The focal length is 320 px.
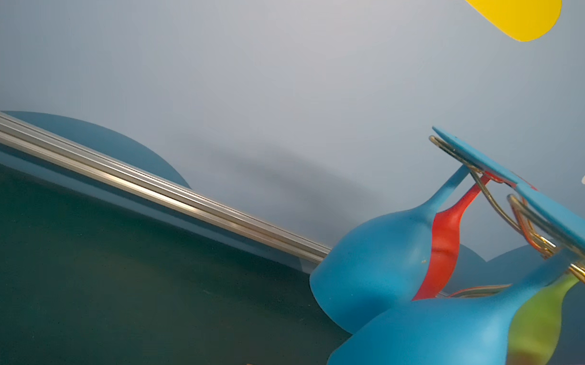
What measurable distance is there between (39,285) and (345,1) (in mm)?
508

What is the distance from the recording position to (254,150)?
54.0 cm

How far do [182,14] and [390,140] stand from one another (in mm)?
374

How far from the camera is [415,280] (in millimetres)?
279

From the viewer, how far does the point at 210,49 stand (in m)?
0.449

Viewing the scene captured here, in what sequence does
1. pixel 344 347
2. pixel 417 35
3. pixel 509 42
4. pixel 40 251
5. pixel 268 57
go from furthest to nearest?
pixel 509 42, pixel 417 35, pixel 268 57, pixel 40 251, pixel 344 347

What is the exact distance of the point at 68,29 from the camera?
391 mm

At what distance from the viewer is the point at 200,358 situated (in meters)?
0.371

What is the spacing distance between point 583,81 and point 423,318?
56.3 centimetres

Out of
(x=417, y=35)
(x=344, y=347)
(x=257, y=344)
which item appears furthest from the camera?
(x=417, y=35)

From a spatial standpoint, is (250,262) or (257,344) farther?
(250,262)

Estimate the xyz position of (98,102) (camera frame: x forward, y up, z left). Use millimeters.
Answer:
(443, 112, 291)

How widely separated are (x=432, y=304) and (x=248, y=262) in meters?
0.378

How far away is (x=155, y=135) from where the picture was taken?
1.595 feet

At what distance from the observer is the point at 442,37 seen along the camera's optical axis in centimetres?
52.2

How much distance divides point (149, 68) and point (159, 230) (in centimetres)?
23.3

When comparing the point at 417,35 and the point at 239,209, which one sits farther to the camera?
the point at 239,209

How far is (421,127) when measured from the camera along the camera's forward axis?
58.6 centimetres

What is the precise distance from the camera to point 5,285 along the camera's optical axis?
292 millimetres

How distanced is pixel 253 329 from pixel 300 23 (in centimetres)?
40.8

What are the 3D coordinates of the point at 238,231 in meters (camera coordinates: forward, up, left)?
(0.551, -0.083, 0.097)

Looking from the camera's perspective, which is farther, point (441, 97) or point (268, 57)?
point (441, 97)

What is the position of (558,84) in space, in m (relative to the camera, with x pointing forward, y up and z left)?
(0.600, 0.137, -0.393)
